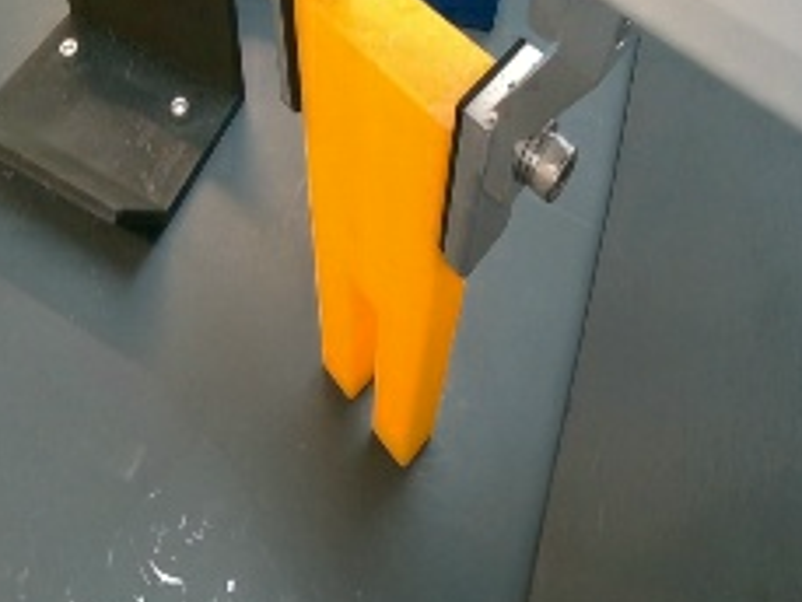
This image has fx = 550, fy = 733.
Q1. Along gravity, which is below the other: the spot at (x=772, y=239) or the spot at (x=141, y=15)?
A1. The spot at (x=141, y=15).

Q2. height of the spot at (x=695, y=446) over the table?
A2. 49 millimetres.

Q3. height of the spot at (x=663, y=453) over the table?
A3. 42 millimetres.

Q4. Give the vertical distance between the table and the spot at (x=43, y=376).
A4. 0 millimetres.

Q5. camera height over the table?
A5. 232 millimetres.

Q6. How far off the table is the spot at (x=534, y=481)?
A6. 0 millimetres.

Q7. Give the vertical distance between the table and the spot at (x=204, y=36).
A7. 31 millimetres.

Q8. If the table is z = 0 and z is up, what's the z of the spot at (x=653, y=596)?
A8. 43 millimetres.

